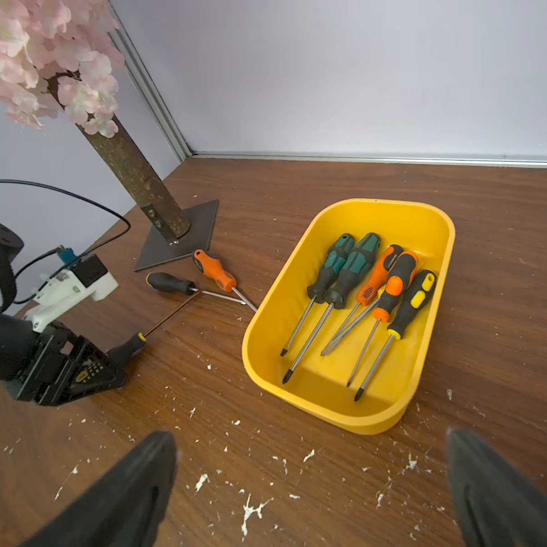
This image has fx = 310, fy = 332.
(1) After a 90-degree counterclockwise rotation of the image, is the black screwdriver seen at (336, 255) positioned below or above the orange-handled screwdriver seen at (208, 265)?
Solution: above
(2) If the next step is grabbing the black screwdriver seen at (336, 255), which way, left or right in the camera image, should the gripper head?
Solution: right
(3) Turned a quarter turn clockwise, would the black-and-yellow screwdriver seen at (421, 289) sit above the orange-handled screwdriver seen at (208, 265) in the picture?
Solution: no
